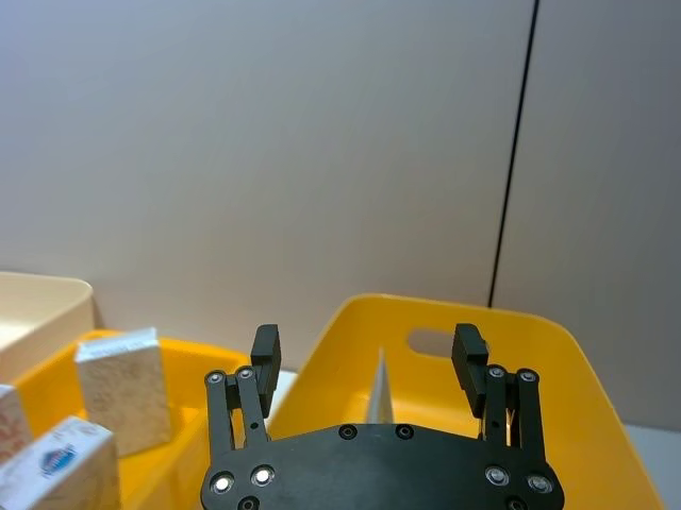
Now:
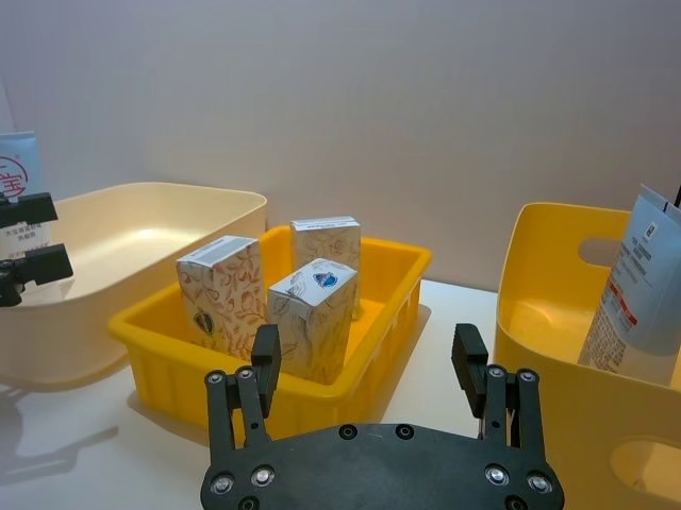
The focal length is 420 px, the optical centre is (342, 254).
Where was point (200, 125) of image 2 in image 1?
[10, 207]
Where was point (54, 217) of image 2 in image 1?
out of view
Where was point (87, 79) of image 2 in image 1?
out of view
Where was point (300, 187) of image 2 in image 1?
[130, 274]
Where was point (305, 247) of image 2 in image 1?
[91, 377]
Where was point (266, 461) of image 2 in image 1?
on the gripper
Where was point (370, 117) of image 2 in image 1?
[192, 204]
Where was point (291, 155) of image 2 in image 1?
[115, 241]
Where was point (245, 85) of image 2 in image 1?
[55, 166]
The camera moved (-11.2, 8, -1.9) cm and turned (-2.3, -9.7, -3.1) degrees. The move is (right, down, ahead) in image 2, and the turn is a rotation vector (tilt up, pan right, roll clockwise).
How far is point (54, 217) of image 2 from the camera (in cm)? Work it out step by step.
In image 1: out of view, so can't triangulate
Depth by eye ≈ 28.3 cm
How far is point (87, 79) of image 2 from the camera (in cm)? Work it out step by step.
In image 1: out of view, so can't triangulate
Depth by eye ≈ 62.7 cm
